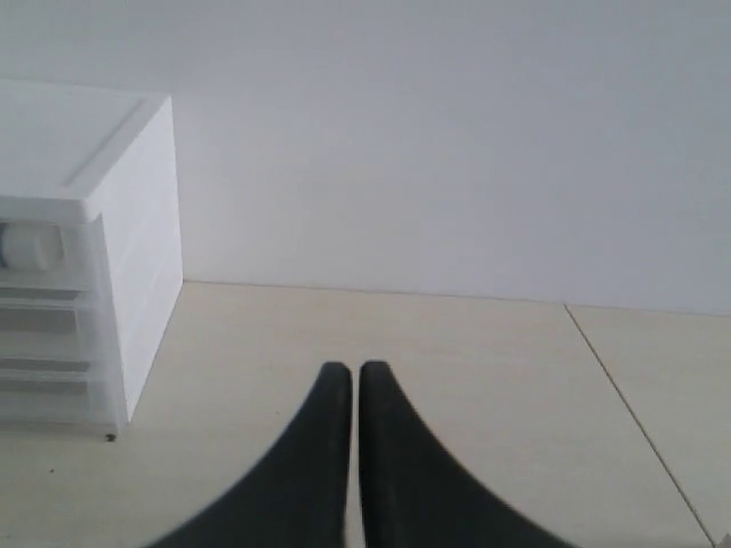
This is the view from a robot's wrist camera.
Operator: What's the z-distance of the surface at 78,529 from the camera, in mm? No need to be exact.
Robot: 432 mm
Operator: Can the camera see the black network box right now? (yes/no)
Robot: no
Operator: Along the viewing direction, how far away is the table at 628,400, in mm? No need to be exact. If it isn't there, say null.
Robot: 618 mm
